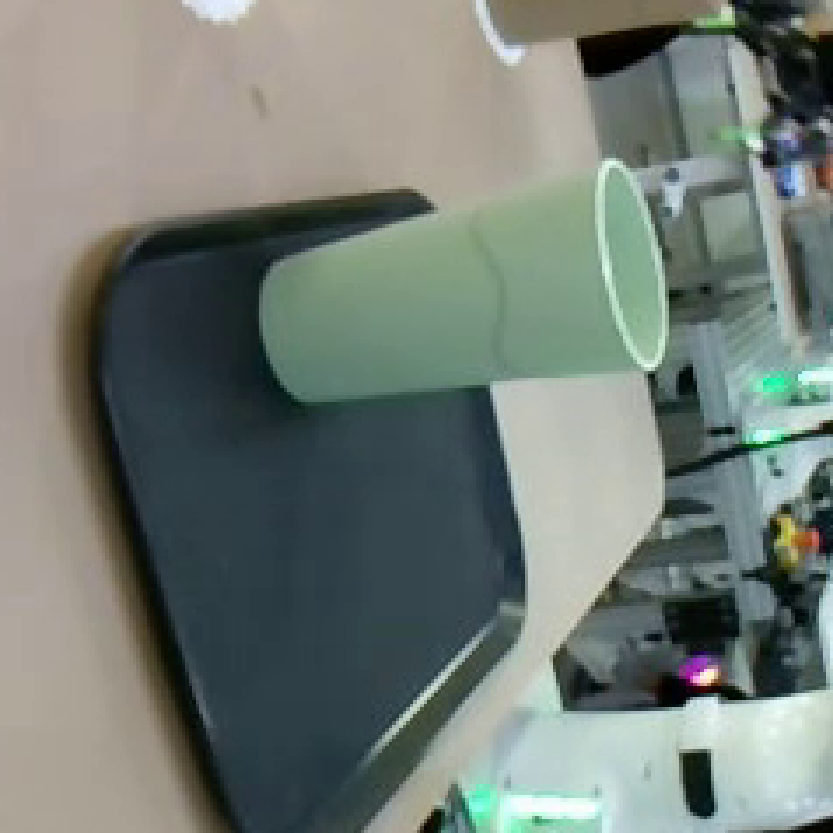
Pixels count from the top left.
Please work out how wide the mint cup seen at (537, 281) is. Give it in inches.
2.9 in.
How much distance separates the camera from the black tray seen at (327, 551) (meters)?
0.563 m.
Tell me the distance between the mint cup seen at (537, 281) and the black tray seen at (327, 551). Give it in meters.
0.165 m.
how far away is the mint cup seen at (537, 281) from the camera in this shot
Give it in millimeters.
475 mm.
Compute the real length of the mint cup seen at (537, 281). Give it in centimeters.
17.1 cm.
